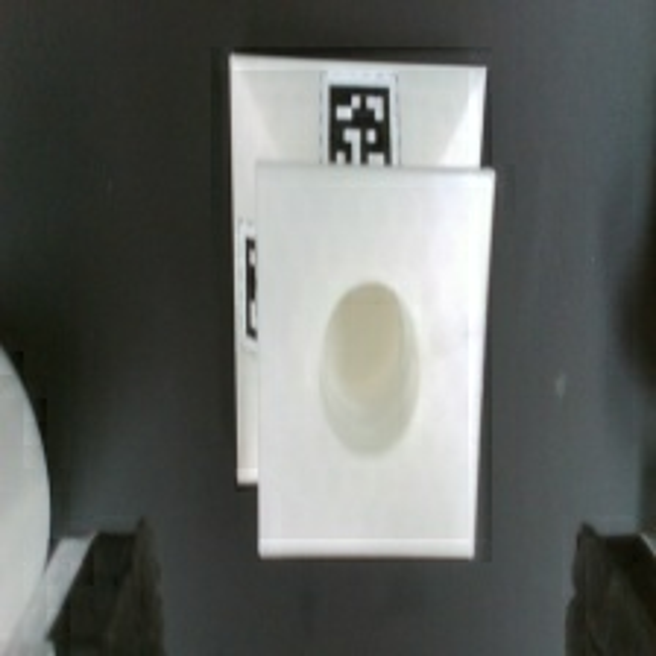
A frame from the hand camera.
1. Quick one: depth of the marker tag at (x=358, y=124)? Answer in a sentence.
Looking through the camera, the marker tag at (x=358, y=124) is about 0.150 m away.
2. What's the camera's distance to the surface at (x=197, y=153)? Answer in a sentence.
The distance from the camera to the surface at (x=197, y=153) is 0.167 m.
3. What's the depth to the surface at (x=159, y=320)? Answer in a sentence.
The camera is separated from the surface at (x=159, y=320) by 0.175 m.
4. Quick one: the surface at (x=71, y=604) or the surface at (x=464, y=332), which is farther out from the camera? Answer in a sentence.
When the surface at (x=464, y=332) and the surface at (x=71, y=604) are compared by camera distance, the farther is the surface at (x=464, y=332).
